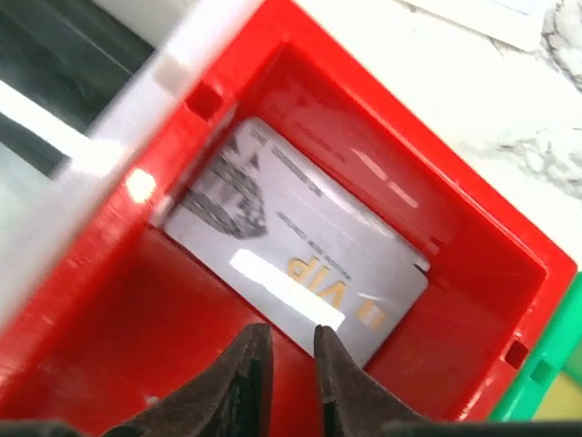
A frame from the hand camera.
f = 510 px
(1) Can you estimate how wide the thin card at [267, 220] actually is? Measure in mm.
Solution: 56
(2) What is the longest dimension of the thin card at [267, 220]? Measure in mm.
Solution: 94
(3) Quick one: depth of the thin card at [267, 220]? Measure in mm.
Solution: 188
